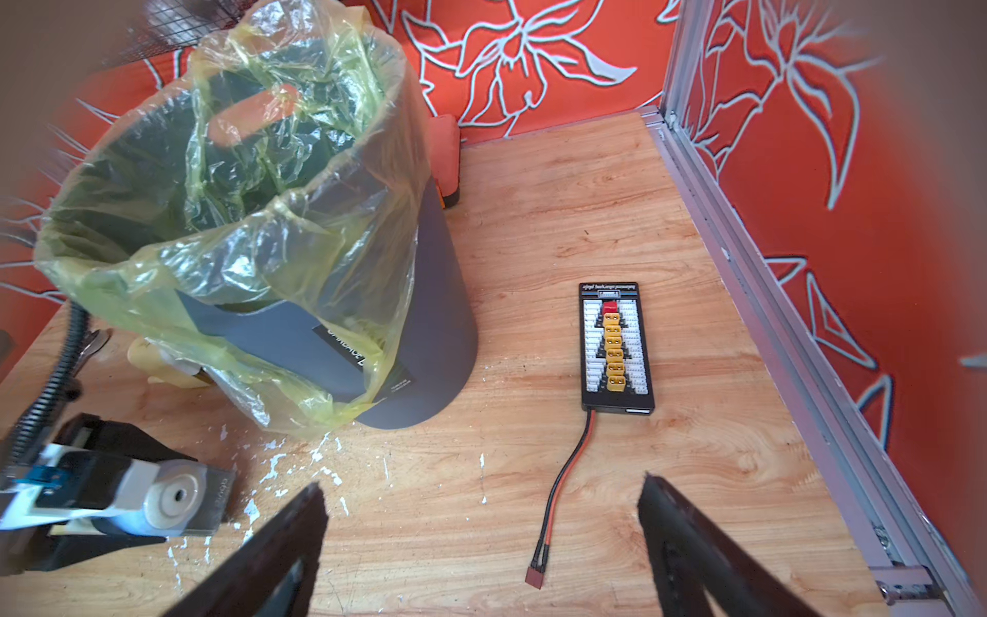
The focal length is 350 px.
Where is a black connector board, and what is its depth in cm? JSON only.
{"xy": [618, 391], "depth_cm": 34.7}
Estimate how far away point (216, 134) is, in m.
0.288
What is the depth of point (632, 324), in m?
0.382
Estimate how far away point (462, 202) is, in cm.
57.3
